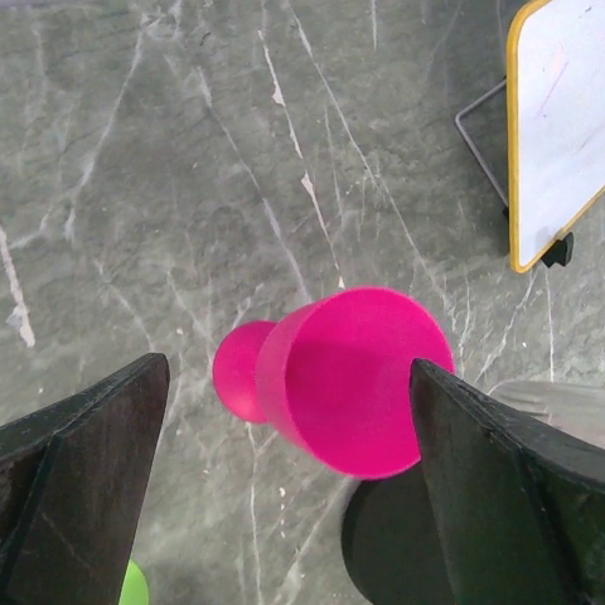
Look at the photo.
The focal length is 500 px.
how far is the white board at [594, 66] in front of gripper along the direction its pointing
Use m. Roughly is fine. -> Around 0.31 m
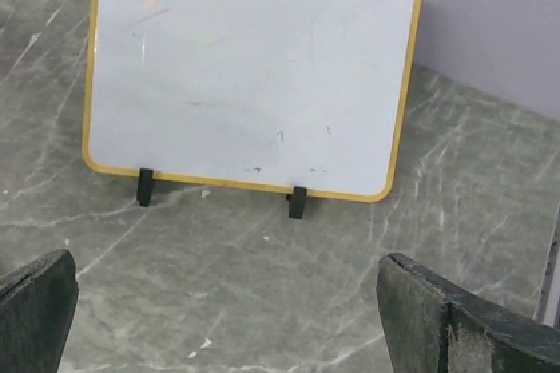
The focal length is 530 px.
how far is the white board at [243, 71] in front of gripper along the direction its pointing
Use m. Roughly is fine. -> Around 0.32 m
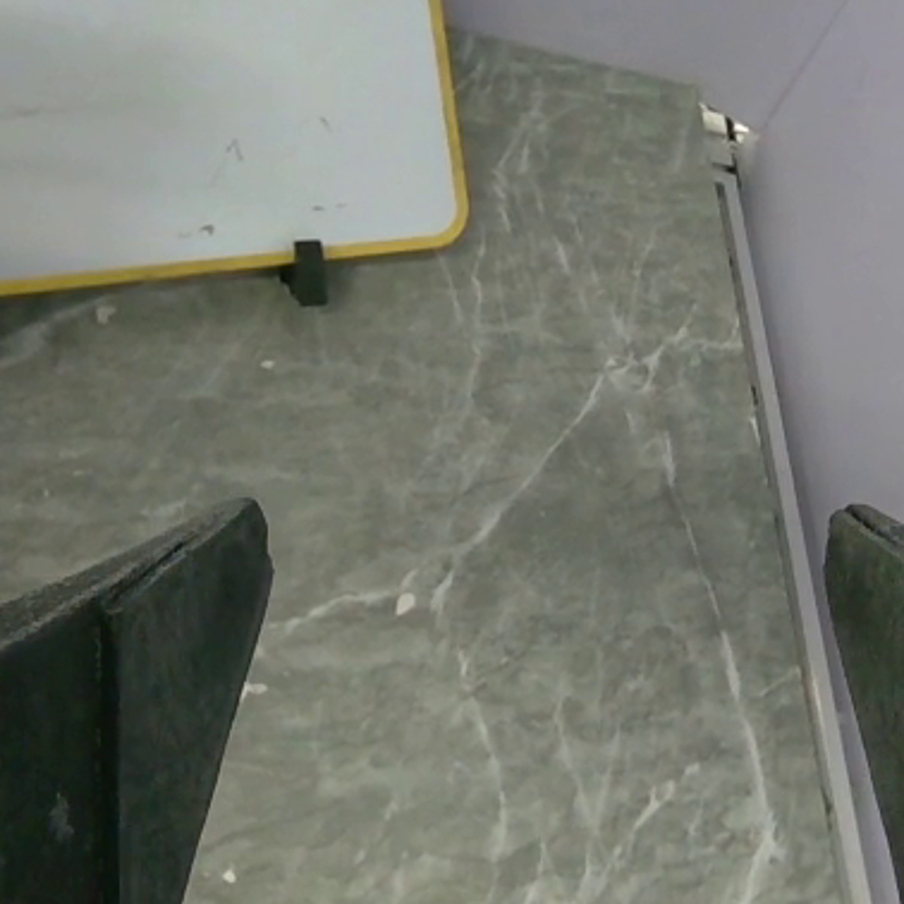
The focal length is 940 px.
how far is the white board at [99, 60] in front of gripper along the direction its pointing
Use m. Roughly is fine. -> Around 0.29 m
